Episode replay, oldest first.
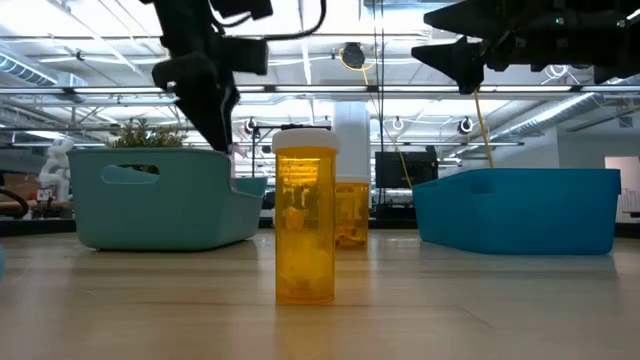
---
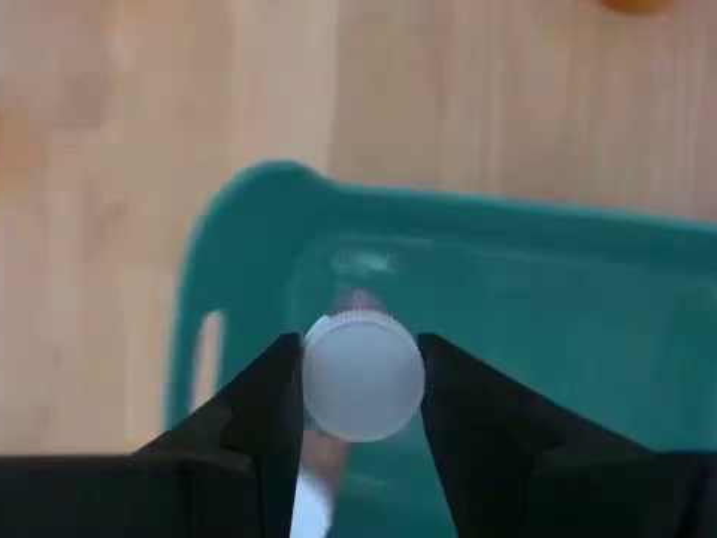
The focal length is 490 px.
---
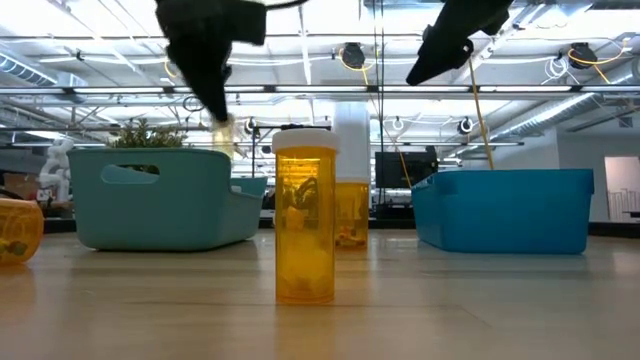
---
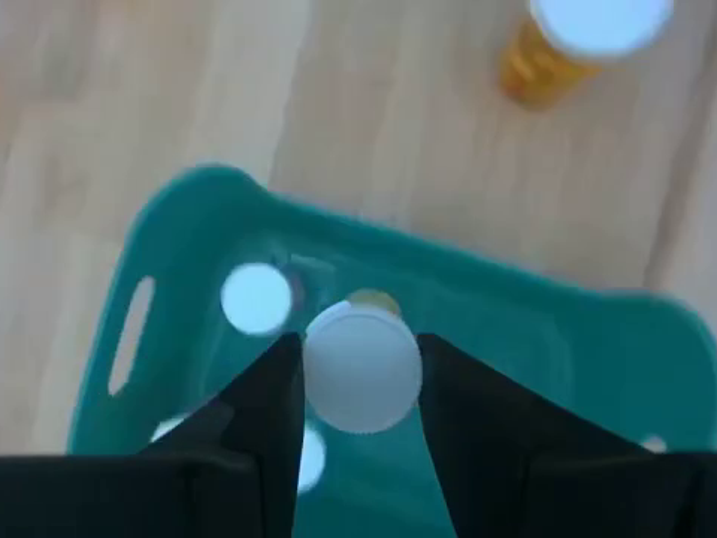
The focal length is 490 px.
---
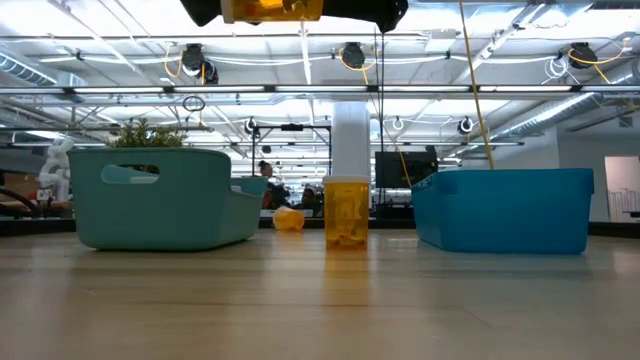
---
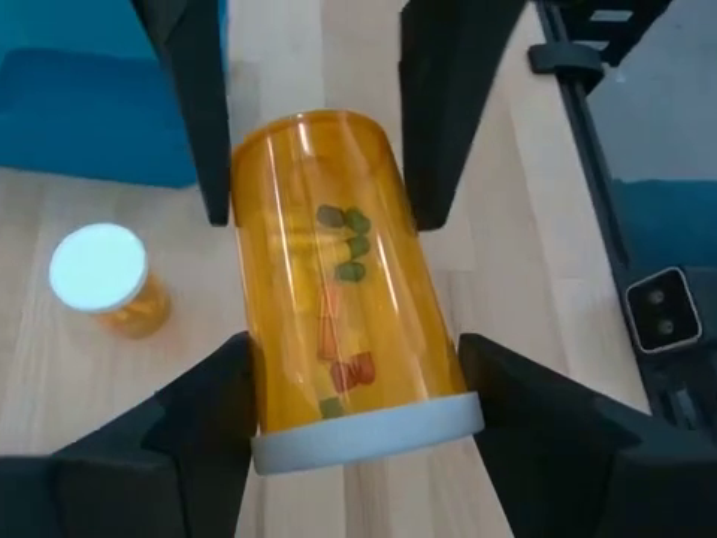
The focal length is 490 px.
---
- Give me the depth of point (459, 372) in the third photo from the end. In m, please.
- about 0.085 m
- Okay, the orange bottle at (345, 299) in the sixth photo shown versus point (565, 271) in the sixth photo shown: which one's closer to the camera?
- the orange bottle at (345, 299) in the sixth photo shown
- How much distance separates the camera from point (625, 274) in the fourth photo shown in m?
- about 0.239 m
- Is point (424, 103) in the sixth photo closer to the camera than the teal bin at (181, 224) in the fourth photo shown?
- yes
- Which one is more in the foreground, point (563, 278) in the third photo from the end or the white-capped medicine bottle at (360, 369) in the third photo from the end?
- the white-capped medicine bottle at (360, 369) in the third photo from the end
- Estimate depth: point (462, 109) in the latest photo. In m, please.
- about 0.109 m
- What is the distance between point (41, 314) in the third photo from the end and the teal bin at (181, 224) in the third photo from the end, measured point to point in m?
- about 0.123 m
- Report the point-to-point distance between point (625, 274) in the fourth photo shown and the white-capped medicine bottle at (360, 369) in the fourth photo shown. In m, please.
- about 0.188 m
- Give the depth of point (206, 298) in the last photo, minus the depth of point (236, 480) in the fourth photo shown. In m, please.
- 0.237 m
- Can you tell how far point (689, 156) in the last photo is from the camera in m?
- about 1.492 m
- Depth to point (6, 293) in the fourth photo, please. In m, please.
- about 0.240 m
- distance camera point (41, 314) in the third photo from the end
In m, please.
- about 0.240 m
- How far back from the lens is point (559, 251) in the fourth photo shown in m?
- about 0.239 m
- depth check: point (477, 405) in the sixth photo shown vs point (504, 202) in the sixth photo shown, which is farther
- point (504, 202) in the sixth photo shown
